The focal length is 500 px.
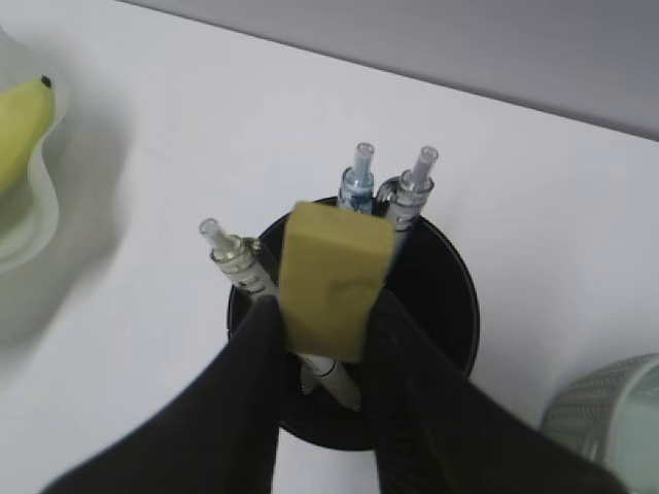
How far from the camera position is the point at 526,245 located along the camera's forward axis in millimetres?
276

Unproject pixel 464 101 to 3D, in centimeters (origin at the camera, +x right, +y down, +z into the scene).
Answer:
(8.0, -7.6, 30.5)

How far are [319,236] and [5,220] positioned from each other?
257mm

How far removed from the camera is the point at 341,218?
10.6 cm

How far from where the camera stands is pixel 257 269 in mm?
154

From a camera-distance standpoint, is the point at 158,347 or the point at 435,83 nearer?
the point at 158,347

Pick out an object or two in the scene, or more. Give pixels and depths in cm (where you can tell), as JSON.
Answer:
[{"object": "yellow eraser", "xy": [335, 272], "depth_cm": 10.5}, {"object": "black mesh pen holder", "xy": [448, 298]}]

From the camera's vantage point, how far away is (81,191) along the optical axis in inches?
11.38

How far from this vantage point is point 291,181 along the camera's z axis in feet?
0.951

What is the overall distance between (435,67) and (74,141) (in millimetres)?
216

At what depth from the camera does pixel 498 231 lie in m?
0.279

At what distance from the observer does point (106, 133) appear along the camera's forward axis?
30.3 centimetres

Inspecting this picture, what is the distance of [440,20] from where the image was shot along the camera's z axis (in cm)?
26.1

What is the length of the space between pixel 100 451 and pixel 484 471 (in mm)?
241

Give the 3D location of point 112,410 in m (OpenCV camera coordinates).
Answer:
(-0.107, 0.090, 0.250)

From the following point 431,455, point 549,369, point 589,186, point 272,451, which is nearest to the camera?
point 431,455

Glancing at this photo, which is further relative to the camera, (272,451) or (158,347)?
(158,347)

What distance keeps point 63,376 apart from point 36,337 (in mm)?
25
